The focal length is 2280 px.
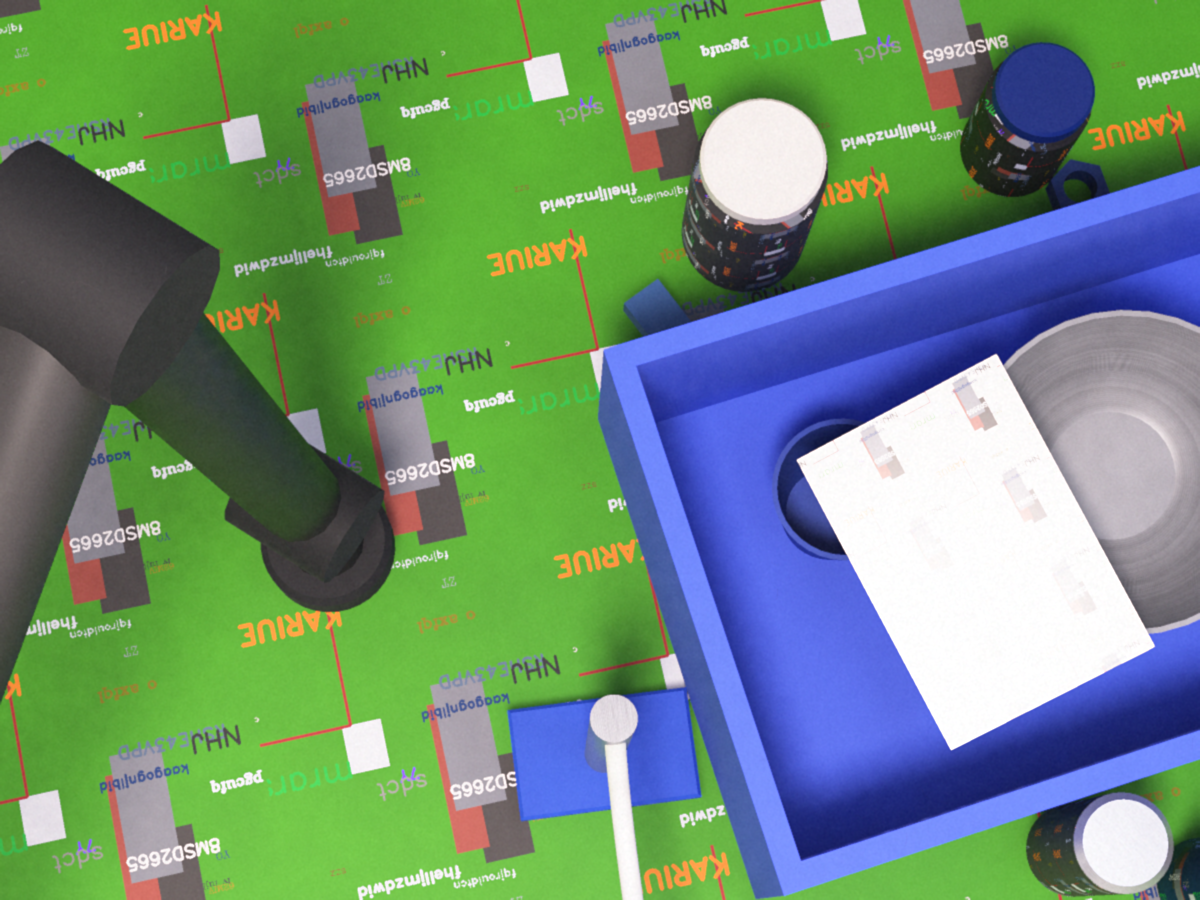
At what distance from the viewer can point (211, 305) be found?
1.392m

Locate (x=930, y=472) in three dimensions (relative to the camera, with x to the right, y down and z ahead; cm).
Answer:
(17.8, 1.2, 123.0)

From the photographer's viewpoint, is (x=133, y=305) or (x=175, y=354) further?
(x=175, y=354)

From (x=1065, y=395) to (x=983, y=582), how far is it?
0.136m

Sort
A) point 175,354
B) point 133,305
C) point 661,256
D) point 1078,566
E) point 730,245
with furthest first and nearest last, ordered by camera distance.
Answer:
point 661,256
point 730,245
point 1078,566
point 175,354
point 133,305

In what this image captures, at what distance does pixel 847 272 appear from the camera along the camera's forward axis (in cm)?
140.4

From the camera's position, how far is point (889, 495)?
1233mm

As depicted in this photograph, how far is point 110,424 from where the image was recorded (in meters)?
1.376

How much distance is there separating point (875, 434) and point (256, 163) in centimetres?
43.6

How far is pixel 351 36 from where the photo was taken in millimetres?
1429

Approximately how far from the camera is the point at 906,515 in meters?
1.232

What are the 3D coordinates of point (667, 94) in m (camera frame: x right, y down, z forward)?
(0.042, -0.222, 1.426)

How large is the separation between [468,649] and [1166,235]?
18.66 inches

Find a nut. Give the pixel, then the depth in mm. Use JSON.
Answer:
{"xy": [1077, 173], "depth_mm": 1408}

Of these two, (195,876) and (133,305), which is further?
(195,876)

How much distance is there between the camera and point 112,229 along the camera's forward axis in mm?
687

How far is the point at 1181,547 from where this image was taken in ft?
4.214

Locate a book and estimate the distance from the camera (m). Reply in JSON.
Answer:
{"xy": [975, 552], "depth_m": 1.227}

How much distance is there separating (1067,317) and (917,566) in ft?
0.816
